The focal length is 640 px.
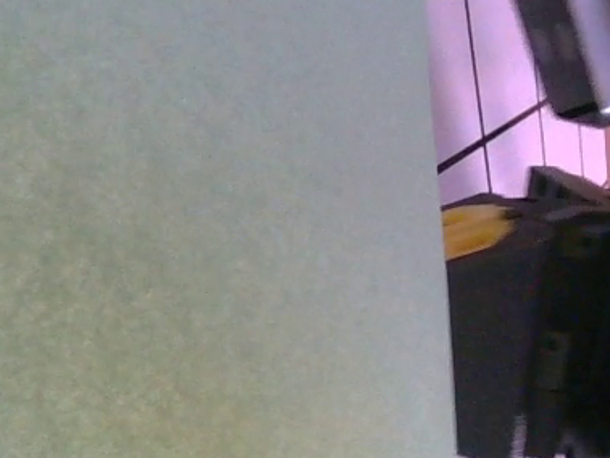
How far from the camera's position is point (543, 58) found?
16.9 centimetres

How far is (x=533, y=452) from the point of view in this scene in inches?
5.94

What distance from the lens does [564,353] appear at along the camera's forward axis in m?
0.144

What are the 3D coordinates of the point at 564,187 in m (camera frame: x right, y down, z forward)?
(0.073, -0.012, 0.175)

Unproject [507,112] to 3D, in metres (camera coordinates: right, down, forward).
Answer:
(0.110, -0.063, 0.344)

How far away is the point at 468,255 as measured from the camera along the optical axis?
0.461 feet

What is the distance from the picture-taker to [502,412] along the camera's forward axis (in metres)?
0.144

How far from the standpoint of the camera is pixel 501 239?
0.144 metres

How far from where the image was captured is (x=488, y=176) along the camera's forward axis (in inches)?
12.64

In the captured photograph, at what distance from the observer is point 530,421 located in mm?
148

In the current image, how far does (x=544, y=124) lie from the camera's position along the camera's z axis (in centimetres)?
40.1

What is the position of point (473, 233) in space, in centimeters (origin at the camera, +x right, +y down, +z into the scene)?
(4.1, 0.1, 15.4)

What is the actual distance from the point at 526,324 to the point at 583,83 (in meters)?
0.063
